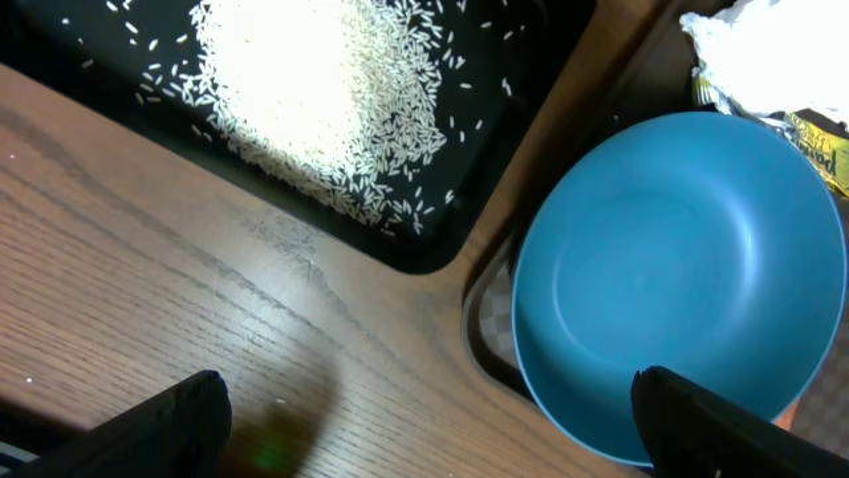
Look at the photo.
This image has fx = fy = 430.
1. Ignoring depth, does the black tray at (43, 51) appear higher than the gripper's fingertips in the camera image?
Yes.
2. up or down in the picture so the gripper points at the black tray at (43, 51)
Up.
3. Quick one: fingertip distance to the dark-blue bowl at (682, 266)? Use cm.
About 25.3 cm.
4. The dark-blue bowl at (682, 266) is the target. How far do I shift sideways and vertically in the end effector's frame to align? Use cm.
Right 16.9 cm and down 6.8 cm.
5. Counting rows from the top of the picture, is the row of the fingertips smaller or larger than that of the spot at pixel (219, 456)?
Smaller.
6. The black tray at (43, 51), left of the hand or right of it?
Left.
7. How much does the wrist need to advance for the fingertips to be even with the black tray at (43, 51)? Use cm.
About 16.8 cm.
